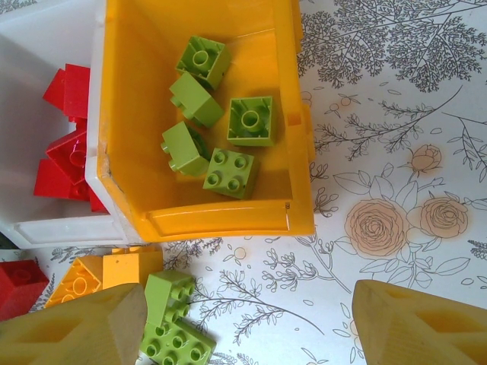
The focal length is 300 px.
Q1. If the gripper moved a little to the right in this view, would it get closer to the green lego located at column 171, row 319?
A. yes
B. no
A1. B

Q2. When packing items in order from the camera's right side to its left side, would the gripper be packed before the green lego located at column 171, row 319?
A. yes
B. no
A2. A

